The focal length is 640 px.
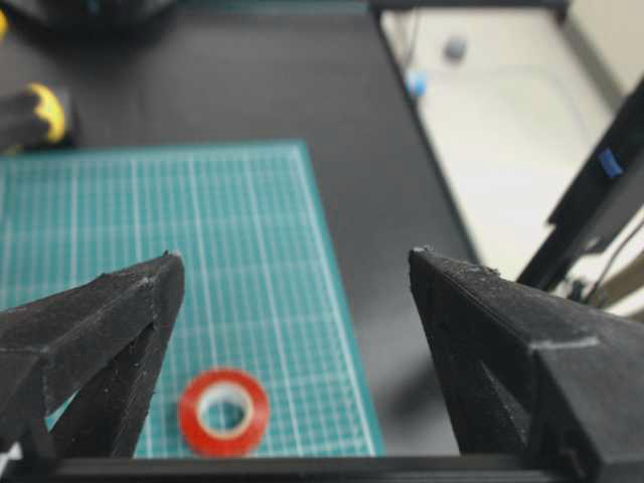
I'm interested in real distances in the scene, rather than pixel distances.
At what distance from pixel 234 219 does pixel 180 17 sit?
28.6 centimetres

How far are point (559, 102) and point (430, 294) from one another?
1.928 metres

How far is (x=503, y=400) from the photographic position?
128 mm

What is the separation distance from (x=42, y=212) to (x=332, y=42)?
0.367 meters

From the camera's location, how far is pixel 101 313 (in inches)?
4.41

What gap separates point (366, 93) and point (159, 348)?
1.847ft

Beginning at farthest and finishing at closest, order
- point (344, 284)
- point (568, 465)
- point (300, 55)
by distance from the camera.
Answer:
point (300, 55) > point (344, 284) > point (568, 465)

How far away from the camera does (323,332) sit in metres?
0.494

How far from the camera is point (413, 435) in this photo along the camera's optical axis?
1.501 ft

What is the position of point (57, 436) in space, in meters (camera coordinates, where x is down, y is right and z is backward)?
(0.038, -0.049, -0.123)

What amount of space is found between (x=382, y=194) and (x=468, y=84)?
141.8 centimetres

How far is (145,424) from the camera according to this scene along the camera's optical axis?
43.2 cm

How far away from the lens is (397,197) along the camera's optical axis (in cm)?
58.9

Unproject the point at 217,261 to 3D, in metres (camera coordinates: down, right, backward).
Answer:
(0.019, -0.075, -0.520)

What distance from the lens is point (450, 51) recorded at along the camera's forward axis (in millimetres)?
1948

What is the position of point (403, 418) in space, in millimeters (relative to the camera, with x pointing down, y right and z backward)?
(131, 68, -464)

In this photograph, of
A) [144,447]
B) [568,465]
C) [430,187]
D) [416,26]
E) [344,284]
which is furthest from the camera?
[416,26]

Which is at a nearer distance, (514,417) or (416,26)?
(514,417)

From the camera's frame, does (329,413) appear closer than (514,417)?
No

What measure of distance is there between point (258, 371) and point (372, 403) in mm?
86

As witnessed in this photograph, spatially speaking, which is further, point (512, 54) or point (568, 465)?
point (512, 54)

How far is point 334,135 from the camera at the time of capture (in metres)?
0.626

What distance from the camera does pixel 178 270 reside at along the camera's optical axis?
16.0cm
